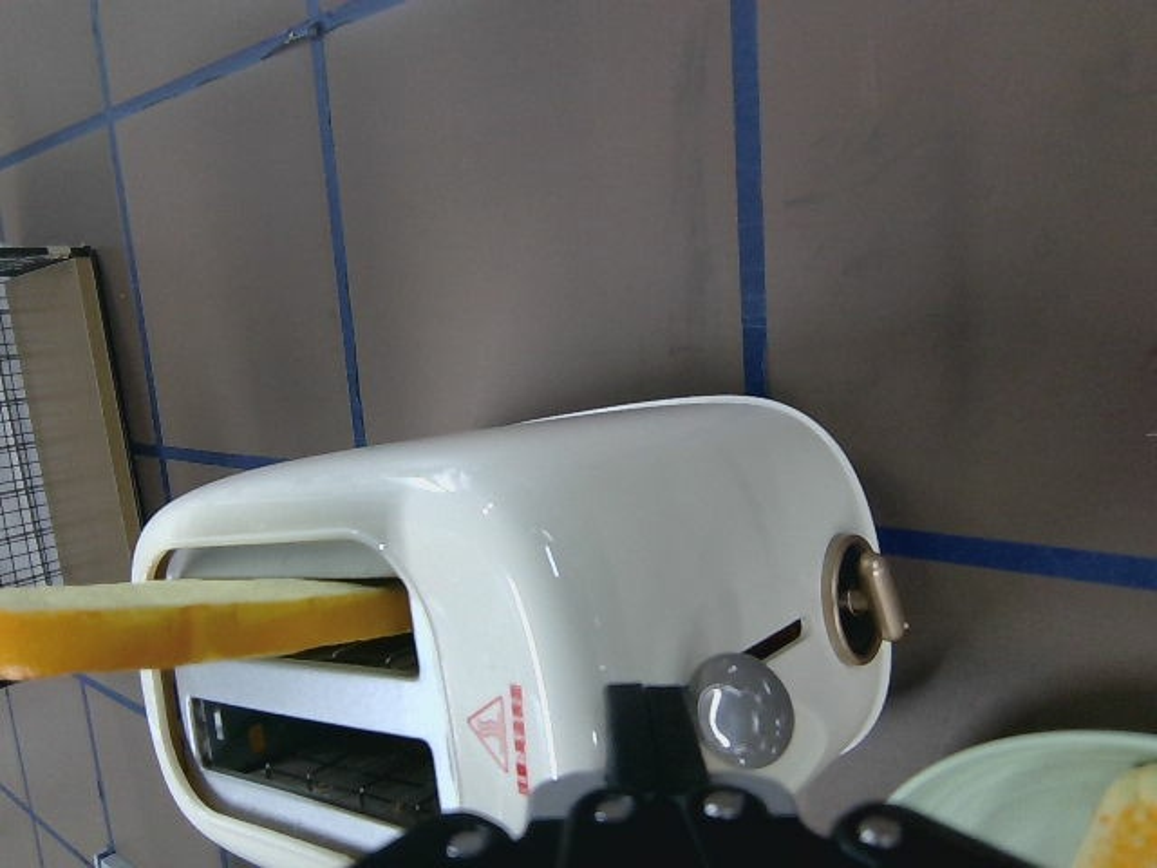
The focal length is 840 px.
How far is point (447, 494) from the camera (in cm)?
19.4
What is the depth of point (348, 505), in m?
0.21
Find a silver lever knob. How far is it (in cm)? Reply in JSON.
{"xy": [747, 707], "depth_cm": 17.5}
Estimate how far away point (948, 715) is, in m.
0.29
